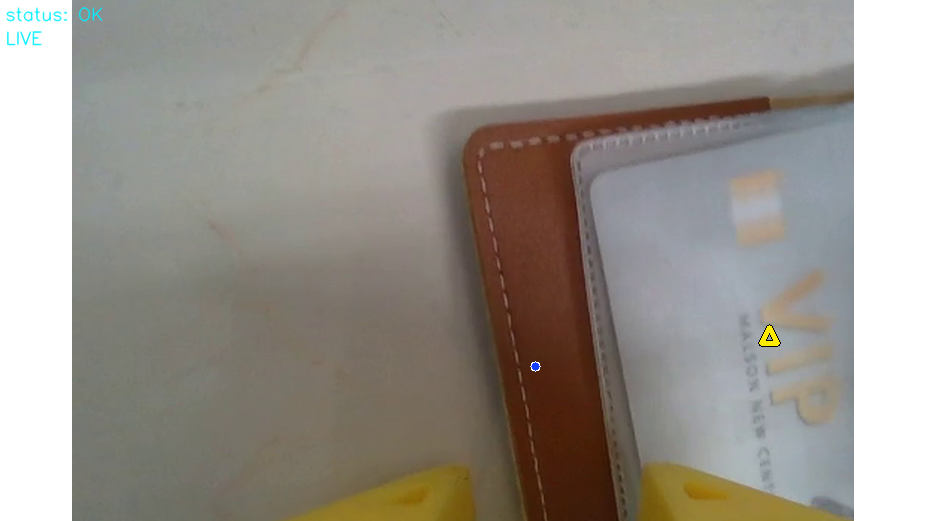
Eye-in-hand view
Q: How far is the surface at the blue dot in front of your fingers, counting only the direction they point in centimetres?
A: 0.8
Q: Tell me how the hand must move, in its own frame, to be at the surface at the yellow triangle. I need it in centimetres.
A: right: 3.8, up: 1.7 and forward: 2.1
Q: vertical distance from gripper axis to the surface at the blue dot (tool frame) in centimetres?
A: up: 1.8
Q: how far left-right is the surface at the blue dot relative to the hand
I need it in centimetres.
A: left: 0.3
